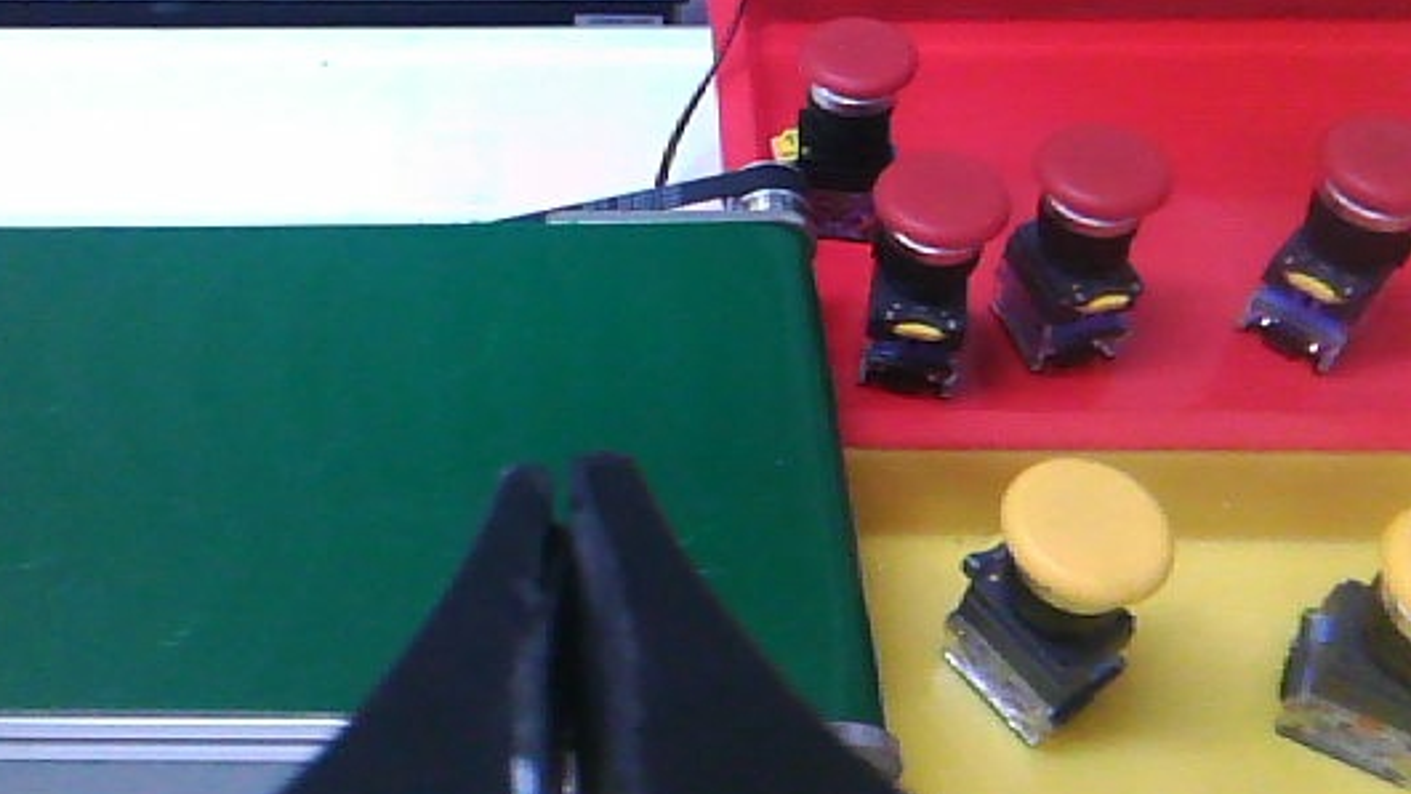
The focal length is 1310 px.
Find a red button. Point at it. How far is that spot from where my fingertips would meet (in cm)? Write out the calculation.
Where the fingertips would meet: pixel (586, 566), depth: about 11.7 cm
Red button: pixel (855, 57), depth: about 42.3 cm
Forward = object depth - fingertip depth = 42.3 - 11.7 = 30.6 cm
Right of the fingertips: about 9.5 cm
Down from the fingertips: about -8.0 cm
Total distance = sqrt(forward^2 + right^2 + down^2) = sqrt(30.6^2 + 9.5^2 + (-8.0)^2) = 33.0 cm
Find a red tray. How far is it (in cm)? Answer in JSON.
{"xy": [1228, 43], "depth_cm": 54.1}
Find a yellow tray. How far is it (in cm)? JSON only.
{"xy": [1175, 771], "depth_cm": 33.7}
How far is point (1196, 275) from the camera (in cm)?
45.2
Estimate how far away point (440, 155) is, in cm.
51.1
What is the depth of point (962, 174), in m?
0.382
